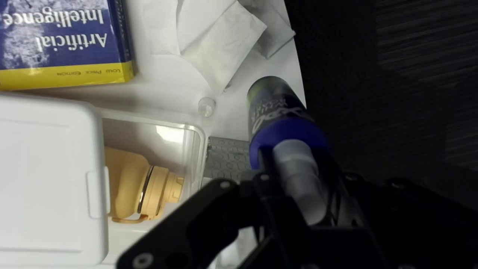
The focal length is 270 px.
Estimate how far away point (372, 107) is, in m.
1.219
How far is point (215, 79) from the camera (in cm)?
36.2
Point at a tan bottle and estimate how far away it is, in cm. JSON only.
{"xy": [145, 186], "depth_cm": 35.9}
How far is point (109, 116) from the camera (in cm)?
40.1
